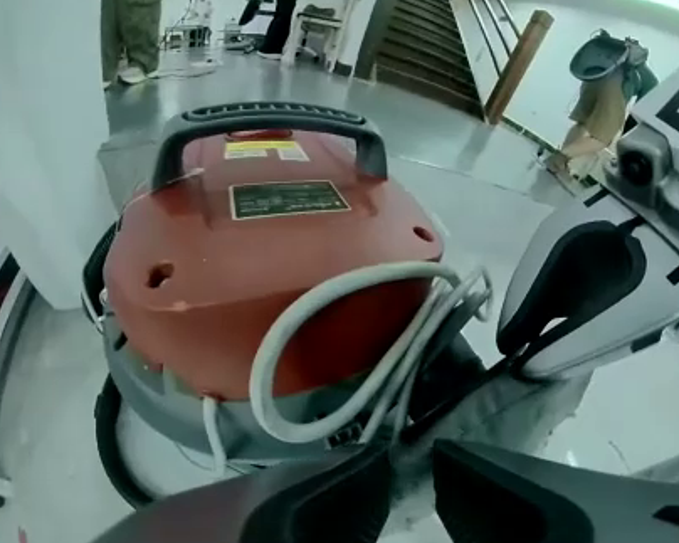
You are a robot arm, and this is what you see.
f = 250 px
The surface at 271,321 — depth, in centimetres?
Depth: 9.8 centimetres.
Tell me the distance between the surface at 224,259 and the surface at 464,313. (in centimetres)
I'd say 11.8 centimetres.
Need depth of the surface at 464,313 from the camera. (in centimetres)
12.4 centimetres.
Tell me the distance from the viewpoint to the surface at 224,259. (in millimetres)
About 106 millimetres.
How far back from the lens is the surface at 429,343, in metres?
Looks like 0.127 metres.
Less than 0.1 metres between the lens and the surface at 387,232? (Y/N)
N
